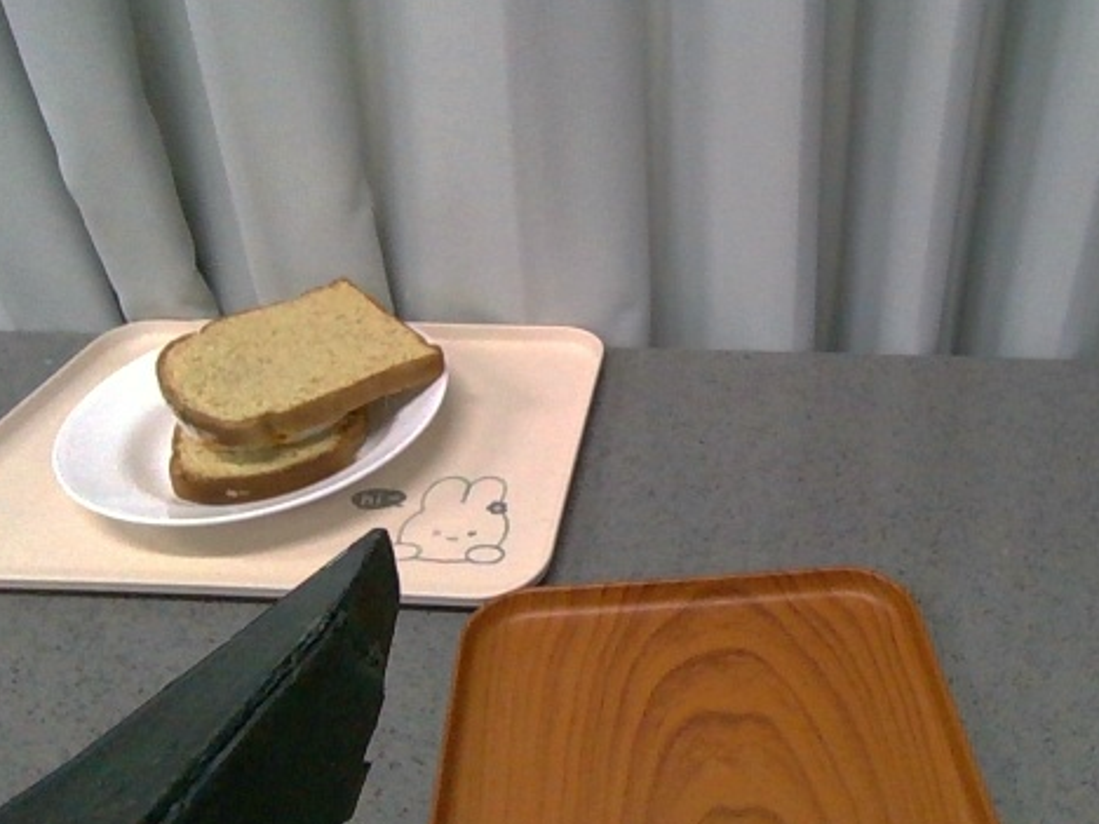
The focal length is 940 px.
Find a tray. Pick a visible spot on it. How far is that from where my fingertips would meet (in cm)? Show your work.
Where the fingertips would meet: pixel (760, 553), depth ≈ 10.0 cm
Tray: pixel (757, 731), depth ≈ 40.6 cm
Ahead = object depth − fingertip depth = 40.6 − 10.0 = 30.6 cm
Right of the fingertips ≈ 2.3 cm
Down from the fingertips ≈ 14.7 cm
Distance = √(ahead² + right² + down²) = √(30.6² + 2.3² + 14.7²) = 34.0 cm
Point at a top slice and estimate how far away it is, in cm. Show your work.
Position in the image: (266, 376)
Edge pixels: (172, 409), (404, 324)
Apparent size = √((404 − 172)² + (409 − 324)²) = 247 px
Real size ≈ 13.6 cm
Distance from the camera = focal length × real size ÷ apparent size = 940 × 13.6 ÷ 247 = 51.8 cm
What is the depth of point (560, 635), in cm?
45.5
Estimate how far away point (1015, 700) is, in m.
0.42
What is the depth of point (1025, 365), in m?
0.68
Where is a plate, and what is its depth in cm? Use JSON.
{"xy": [113, 435], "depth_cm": 58.6}
